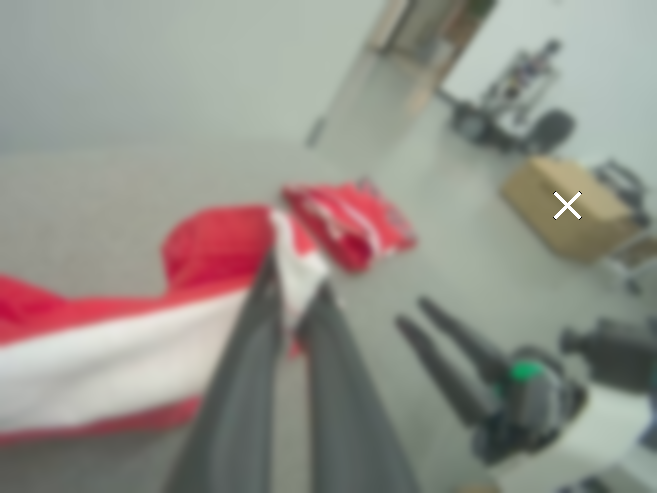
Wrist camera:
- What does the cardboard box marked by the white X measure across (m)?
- 0.47 m
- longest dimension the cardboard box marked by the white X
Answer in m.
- 0.68 m
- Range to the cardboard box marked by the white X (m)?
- 1.80 m
